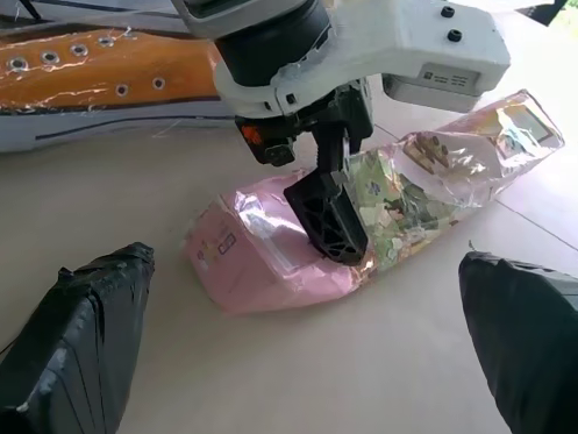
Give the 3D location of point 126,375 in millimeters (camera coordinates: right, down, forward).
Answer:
(-30, 29, 82)

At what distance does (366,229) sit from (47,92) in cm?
19.2

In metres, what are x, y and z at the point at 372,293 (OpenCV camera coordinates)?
(0.043, 0.040, 0.239)

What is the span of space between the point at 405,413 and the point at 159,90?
0.736ft

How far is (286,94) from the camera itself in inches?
7.40

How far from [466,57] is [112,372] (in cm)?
16.5

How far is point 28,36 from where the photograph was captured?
254 millimetres

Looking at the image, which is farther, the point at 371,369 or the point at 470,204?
the point at 470,204

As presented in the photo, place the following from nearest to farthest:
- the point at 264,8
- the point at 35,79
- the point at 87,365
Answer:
1. the point at 87,365
2. the point at 264,8
3. the point at 35,79

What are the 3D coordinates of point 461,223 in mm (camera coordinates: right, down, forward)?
(104, 4, 285)

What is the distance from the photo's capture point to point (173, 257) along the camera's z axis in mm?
239

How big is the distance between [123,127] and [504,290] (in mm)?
256

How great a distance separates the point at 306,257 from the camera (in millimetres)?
220

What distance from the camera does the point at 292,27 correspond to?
0.574ft

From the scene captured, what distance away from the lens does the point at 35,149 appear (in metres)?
0.260

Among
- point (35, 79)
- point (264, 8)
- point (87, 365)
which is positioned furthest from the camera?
point (35, 79)

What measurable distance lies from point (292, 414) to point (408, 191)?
0.145m

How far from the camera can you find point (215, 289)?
0.724 feet

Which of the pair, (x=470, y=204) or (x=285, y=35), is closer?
(x=285, y=35)

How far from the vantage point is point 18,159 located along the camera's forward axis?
251 millimetres

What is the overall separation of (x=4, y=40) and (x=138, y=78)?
75 millimetres

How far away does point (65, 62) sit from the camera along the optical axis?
0.255 metres

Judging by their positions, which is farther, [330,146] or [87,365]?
[330,146]
